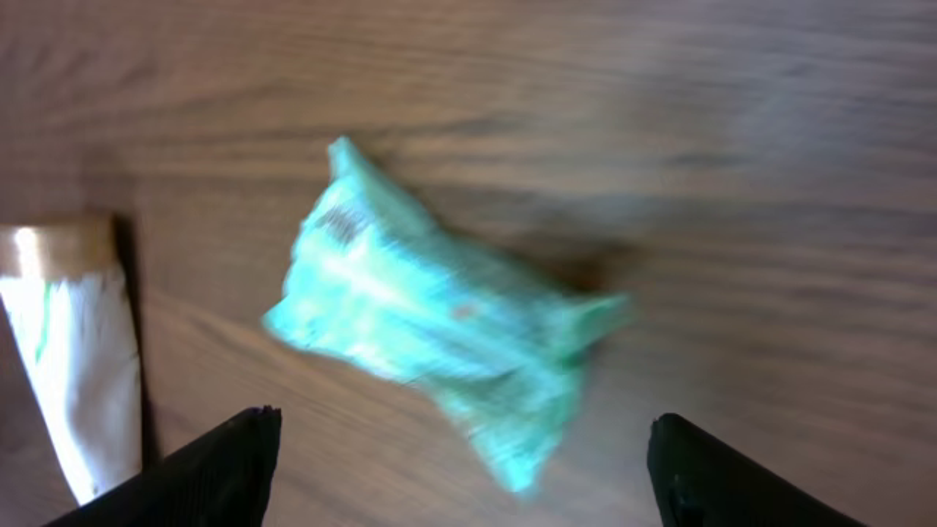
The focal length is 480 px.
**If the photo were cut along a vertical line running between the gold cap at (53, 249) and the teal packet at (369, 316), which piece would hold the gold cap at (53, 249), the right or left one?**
left

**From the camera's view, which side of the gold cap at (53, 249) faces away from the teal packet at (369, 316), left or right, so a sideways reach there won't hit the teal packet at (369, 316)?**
left

